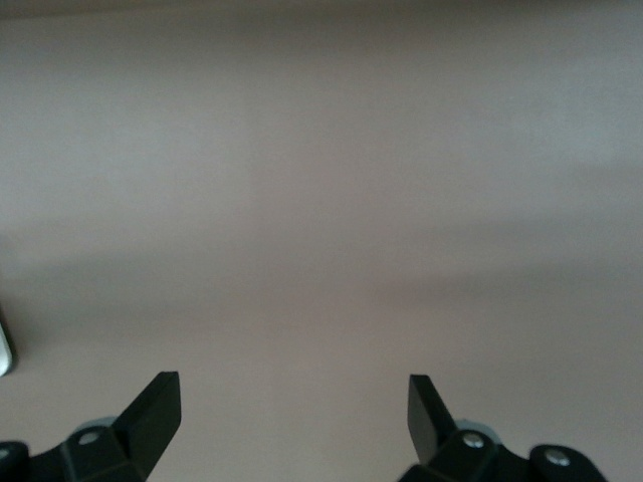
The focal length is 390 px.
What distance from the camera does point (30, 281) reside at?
1.861ft

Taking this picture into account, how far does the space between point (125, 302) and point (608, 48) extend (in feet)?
2.425

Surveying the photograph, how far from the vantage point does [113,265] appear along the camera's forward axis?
1.834ft

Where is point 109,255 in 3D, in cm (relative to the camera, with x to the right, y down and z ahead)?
(-31.0, 1.9, 55.7)

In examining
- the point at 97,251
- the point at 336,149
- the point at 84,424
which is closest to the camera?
the point at 336,149

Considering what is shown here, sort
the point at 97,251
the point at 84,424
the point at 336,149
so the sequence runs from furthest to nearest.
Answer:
1. the point at 84,424
2. the point at 97,251
3. the point at 336,149

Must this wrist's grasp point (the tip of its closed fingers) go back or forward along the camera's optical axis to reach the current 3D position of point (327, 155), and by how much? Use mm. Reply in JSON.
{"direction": "forward", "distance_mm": 360}

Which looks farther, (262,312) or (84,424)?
(84,424)

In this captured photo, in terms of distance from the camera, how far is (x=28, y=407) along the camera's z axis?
1.978 feet

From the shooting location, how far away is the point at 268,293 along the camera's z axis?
56.0 cm

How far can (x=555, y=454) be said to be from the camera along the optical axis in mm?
96

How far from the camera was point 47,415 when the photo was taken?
1.983 ft

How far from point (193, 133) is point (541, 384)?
0.615 m

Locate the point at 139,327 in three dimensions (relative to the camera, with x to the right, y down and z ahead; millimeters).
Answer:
(-275, 127, 575)

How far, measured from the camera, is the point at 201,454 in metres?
0.609

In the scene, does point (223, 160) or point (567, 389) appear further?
point (567, 389)

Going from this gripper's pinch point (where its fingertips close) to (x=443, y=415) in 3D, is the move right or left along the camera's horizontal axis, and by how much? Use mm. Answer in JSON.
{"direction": "right", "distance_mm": 47}

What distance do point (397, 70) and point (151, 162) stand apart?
13.87 inches

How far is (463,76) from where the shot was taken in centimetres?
50.1

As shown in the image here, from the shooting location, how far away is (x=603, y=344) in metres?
0.557

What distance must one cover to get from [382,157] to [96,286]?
0.450 metres

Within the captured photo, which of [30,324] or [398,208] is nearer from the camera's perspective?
[398,208]

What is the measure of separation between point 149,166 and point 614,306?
2.238 feet

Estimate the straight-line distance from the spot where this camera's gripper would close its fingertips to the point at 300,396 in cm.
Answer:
45.7

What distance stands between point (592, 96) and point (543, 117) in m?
0.066

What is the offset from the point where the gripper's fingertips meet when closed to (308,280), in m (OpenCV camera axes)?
(-0.011, -0.006, 0.391)

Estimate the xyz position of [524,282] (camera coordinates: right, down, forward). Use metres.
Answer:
(0.283, 0.057, 0.546)
